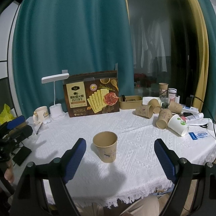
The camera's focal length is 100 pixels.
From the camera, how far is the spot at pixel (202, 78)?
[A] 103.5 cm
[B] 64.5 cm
B
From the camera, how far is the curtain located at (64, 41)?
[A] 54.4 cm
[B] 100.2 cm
A
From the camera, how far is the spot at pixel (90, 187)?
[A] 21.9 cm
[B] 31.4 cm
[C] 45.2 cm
A
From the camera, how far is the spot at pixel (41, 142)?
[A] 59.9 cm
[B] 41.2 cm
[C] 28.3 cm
B
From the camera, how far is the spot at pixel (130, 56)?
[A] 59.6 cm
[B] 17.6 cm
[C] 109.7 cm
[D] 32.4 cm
A
